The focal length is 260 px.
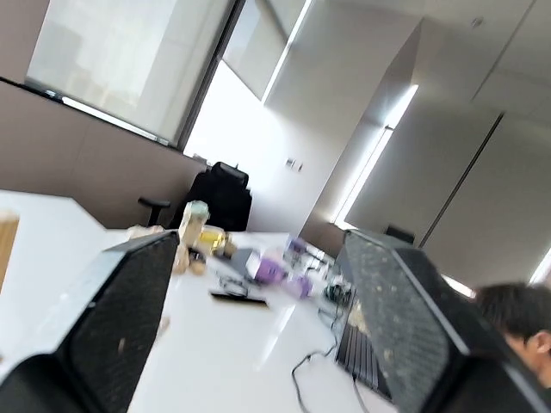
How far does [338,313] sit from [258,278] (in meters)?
0.290

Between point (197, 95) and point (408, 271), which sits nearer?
point (408, 271)

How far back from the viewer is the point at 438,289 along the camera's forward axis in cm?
6.1

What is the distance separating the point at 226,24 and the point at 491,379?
86.84 inches

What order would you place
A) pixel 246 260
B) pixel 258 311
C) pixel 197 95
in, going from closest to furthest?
pixel 258 311 < pixel 246 260 < pixel 197 95

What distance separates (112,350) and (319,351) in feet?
2.085

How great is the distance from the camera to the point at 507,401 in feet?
0.141

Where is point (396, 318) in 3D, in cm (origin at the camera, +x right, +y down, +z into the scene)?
(3.4, 2.6, 6.9)

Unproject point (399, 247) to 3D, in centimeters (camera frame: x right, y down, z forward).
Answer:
(3.7, 0.7, 7.4)

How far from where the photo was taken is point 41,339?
0.165ft

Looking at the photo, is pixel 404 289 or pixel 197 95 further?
pixel 197 95

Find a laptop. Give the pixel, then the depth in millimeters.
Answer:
(358, 344), 709 millimeters

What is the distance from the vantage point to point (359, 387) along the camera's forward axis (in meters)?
0.555

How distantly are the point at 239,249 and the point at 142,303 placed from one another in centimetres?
89.7

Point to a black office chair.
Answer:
[221, 194]

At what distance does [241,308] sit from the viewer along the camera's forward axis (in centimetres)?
63.8

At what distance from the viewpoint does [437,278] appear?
64mm

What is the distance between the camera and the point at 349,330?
762 millimetres

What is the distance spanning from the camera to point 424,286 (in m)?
0.062
